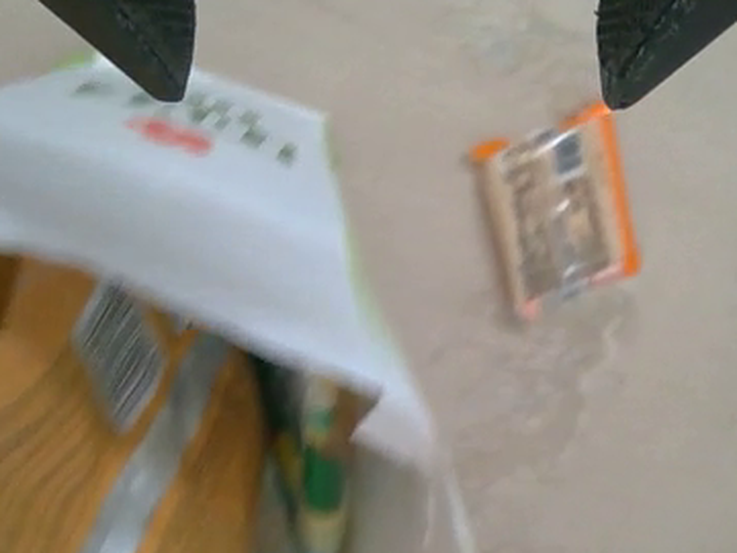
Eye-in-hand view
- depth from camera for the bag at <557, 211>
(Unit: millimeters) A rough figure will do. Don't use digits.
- Four hundred twenty-seven millimetres.
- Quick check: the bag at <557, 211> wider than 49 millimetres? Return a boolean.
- True
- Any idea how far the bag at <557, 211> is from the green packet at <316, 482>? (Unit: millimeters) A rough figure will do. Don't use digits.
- Two hundred nineteen millimetres.
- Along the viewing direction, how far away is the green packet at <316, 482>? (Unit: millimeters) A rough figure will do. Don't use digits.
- Two hundred seventy-nine millimetres.
